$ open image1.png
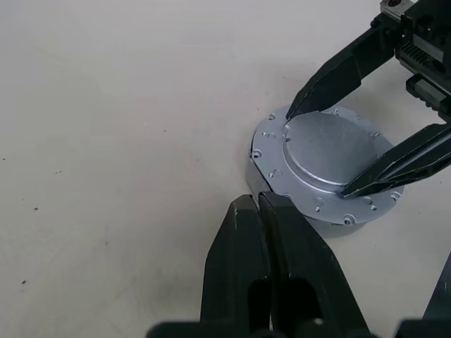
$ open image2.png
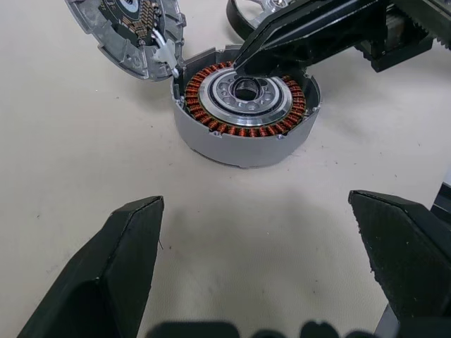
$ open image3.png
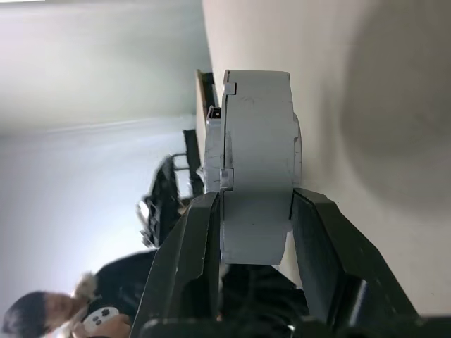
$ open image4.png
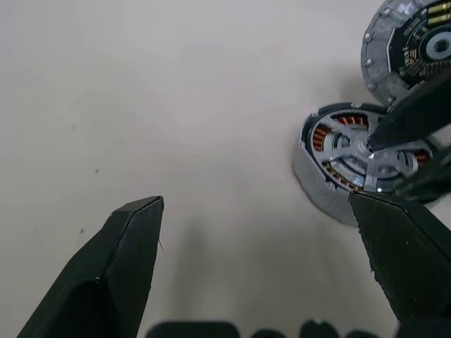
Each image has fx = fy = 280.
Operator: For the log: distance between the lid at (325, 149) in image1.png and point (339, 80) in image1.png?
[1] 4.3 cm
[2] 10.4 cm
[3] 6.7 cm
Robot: 1
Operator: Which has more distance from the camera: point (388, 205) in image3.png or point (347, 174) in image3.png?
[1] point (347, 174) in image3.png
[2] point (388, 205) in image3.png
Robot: 1
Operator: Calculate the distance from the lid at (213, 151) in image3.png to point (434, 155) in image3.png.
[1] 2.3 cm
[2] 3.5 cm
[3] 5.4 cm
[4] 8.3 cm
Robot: 4
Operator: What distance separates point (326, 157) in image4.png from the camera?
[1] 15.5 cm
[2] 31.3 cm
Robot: 1
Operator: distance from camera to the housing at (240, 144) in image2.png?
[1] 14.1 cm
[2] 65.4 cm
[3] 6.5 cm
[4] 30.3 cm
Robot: 1
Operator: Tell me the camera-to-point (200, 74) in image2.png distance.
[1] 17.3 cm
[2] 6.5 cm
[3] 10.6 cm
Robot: 1
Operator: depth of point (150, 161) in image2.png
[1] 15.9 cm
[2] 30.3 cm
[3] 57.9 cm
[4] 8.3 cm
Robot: 1
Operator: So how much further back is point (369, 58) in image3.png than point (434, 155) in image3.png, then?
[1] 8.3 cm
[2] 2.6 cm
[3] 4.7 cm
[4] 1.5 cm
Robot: 2
